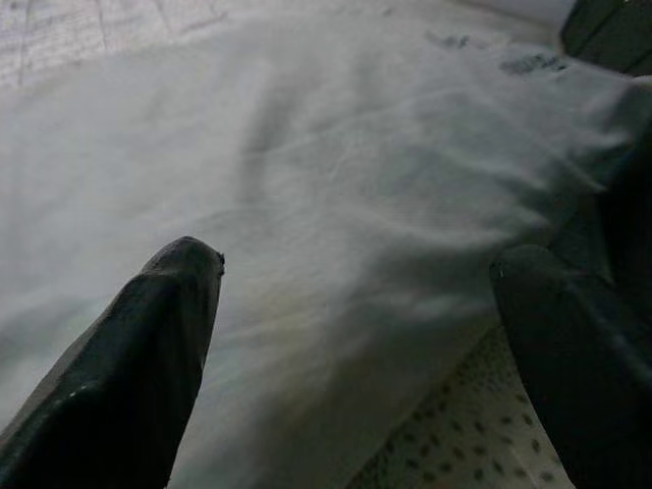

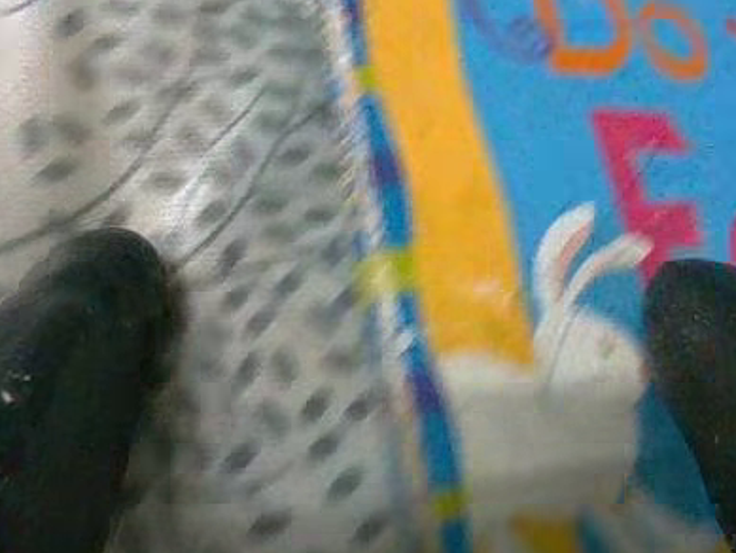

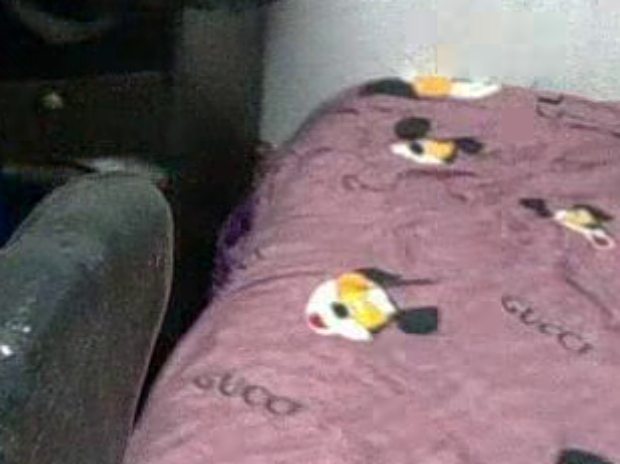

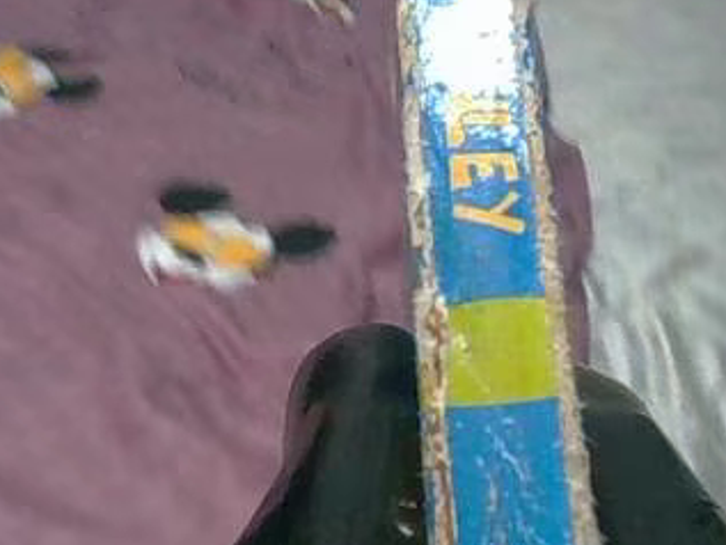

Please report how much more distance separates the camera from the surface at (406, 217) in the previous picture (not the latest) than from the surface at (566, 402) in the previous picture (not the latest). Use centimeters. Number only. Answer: 25.3
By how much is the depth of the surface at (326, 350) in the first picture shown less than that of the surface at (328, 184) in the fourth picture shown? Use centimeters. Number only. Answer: 55.9
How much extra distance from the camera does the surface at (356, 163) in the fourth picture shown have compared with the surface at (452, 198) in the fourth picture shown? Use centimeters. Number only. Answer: 66.8
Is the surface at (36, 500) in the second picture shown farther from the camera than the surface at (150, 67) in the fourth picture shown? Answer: no
